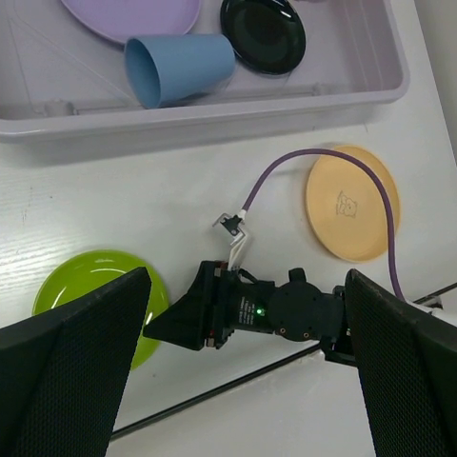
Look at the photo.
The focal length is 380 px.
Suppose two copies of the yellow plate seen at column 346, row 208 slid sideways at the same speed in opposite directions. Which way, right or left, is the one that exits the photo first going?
right
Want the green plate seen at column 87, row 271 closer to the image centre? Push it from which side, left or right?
left
